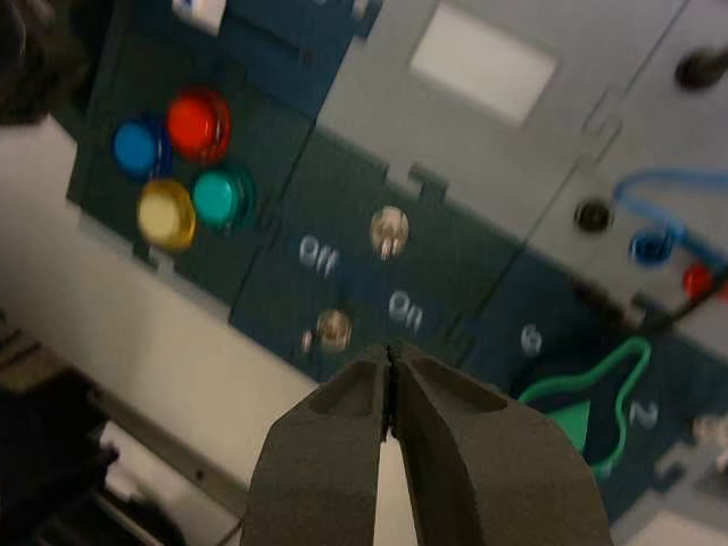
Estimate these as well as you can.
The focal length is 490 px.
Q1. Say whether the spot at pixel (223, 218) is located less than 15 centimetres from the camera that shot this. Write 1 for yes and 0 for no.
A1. 0

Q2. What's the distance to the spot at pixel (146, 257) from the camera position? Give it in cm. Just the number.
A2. 24.6

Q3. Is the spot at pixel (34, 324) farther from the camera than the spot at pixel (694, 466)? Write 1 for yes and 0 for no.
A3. 1

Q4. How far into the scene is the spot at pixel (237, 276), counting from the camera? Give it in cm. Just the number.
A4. 23.3

